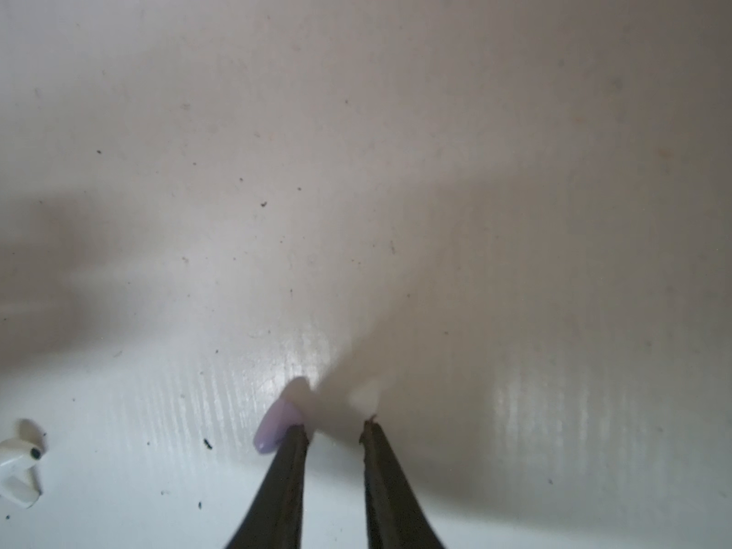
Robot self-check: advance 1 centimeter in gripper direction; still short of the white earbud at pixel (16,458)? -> Yes
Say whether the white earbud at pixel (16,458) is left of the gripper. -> Yes
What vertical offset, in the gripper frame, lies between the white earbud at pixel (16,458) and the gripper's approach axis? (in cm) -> 3.7 centimeters down
